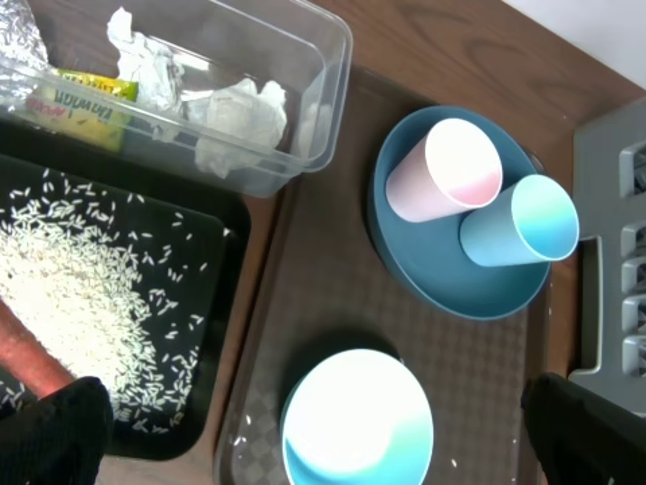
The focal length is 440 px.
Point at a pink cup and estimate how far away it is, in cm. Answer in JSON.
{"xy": [443, 182], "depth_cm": 35.5}
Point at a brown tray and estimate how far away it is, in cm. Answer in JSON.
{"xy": [335, 307], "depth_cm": 37.7}
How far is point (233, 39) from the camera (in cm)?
36.2
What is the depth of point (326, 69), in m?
0.348
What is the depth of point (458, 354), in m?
0.412
